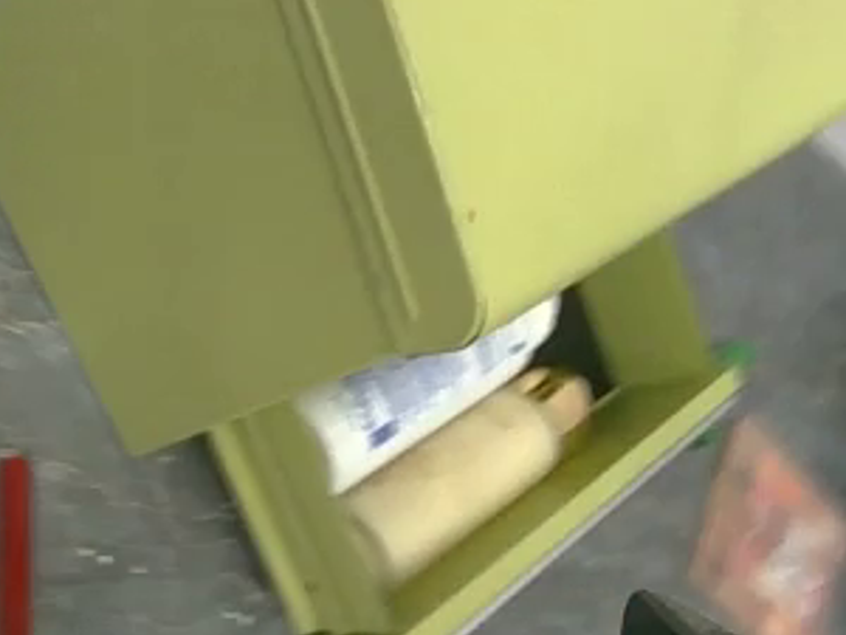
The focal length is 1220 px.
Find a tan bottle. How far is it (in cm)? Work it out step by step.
Location: (438, 492)
Edges: (447, 427), (500, 506)
Size in the image = sqrt((500 - 447)^2 + (506 - 427)^2) = 95 px
Actual size ≈ 3.7 cm
Depth = focal length * actual size / size in the image = 1220 * 3.7 / 95 = 47.5 cm
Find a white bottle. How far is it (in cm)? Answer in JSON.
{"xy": [370, 413], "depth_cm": 42.5}
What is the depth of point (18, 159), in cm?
40.1
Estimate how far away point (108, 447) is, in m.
0.43
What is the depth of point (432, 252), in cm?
29.5
